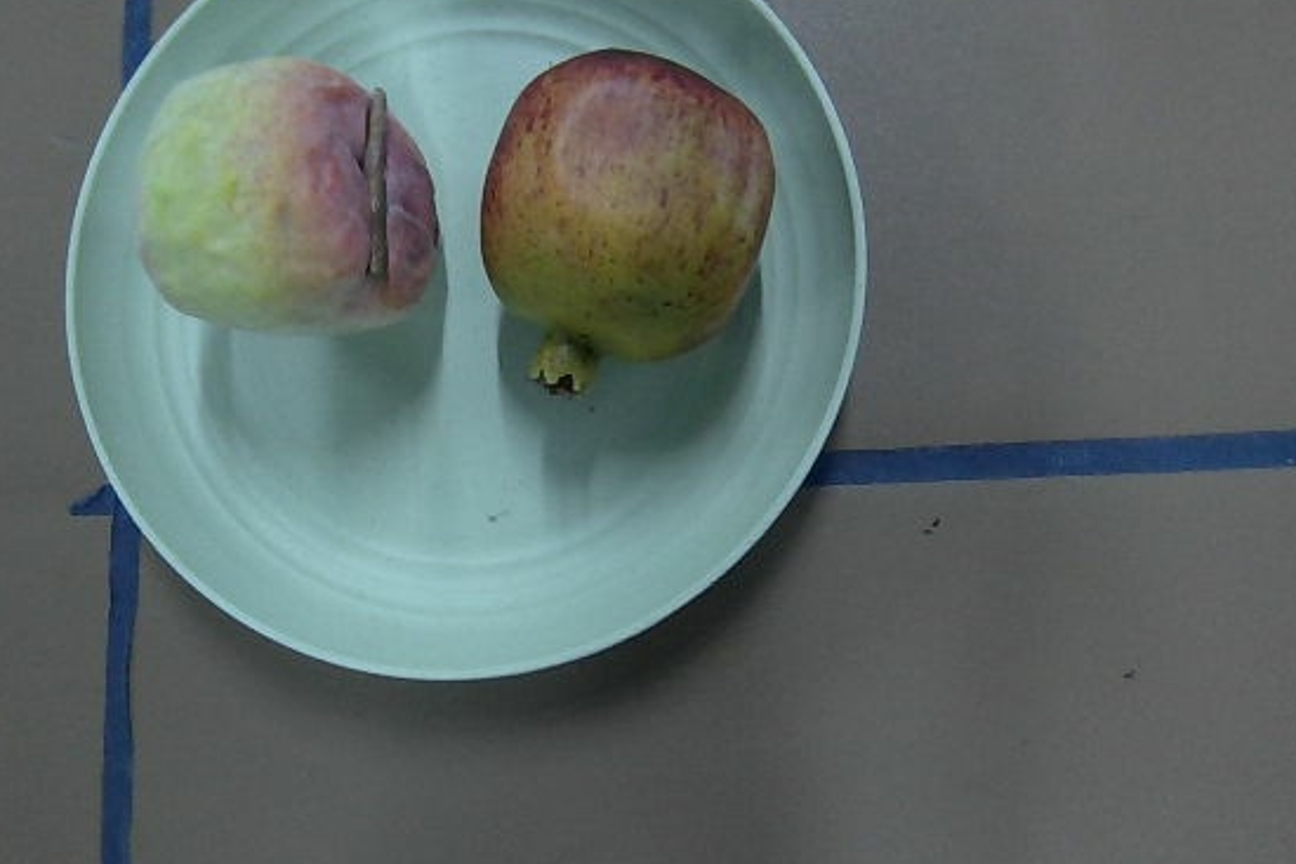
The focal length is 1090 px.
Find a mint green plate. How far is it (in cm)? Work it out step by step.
Location: (404, 514)
Edge pixels: (69, 284), (863, 284)
Span in the image = 863 - 69 = 794 px
True span: about 22.6 cm
Distance = focal length * true span / span in the image = 1090 * 22.6 / 794 = 31.0 cm
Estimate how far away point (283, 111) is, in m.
0.262
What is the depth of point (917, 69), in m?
0.326
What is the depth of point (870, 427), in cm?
31.7
